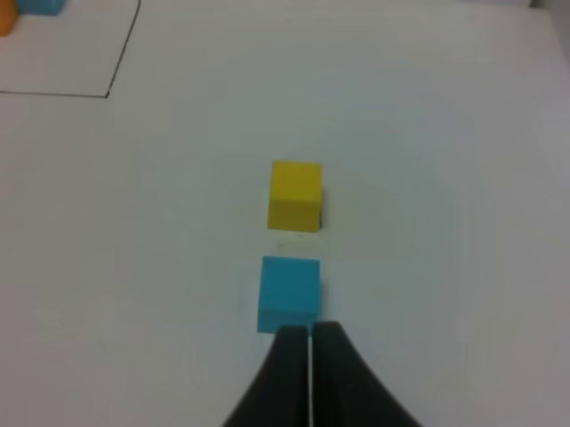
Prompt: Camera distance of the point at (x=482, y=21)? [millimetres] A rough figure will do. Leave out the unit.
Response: 638

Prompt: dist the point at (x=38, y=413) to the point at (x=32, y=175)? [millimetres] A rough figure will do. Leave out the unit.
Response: 200

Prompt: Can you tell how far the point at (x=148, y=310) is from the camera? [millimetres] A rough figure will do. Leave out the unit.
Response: 383

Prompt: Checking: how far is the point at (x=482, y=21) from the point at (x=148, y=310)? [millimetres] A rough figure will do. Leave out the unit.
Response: 507

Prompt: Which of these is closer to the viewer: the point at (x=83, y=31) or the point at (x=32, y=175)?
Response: point at (x=32, y=175)

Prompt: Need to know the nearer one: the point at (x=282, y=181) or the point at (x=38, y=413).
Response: point at (x=38, y=413)

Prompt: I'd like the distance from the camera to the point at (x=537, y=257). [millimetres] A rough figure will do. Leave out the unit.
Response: 436

